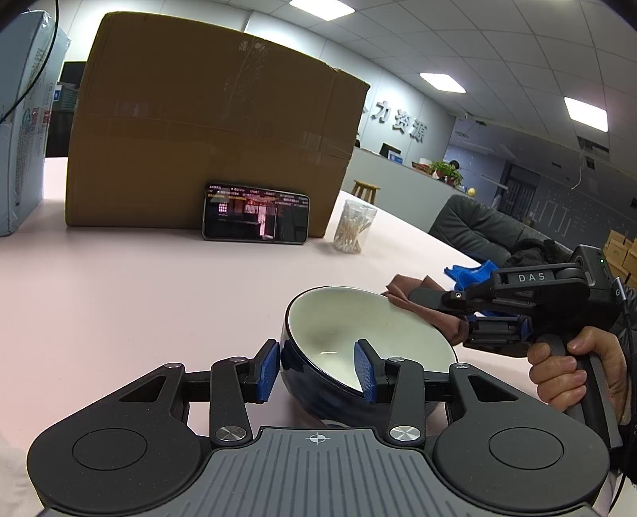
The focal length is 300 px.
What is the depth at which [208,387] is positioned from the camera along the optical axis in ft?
0.295

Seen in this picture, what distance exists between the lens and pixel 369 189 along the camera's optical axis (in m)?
2.373

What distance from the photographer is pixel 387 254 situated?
1.705ft

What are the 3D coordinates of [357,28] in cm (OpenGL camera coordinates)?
(44.6, 280.9, -252.0)

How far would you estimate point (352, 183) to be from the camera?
282.3cm

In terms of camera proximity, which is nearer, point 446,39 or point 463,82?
point 446,39

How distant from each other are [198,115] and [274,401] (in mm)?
305

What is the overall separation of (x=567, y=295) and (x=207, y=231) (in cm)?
36.1

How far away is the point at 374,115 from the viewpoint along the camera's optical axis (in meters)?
4.120

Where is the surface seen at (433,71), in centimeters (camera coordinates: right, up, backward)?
(151.9, 268.9, -305.6)

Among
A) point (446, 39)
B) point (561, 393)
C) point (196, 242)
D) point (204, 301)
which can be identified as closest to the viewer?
point (561, 393)

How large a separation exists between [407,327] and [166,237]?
0.282m

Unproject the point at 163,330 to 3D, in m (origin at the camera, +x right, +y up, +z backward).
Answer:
(-0.106, -0.037, -0.182)

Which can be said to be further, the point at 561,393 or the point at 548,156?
the point at 548,156

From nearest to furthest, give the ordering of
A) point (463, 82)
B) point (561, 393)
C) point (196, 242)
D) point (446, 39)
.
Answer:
point (561, 393), point (196, 242), point (446, 39), point (463, 82)

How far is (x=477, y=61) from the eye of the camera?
7.251ft

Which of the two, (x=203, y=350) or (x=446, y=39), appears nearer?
(x=203, y=350)

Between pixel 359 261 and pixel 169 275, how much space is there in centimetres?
27.1

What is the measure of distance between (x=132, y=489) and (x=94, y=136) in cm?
35.2

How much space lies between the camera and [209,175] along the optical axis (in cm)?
33.1

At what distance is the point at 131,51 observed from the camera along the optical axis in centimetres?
20.7

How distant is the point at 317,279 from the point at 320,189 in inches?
5.91

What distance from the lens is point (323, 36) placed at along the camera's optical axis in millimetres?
2990
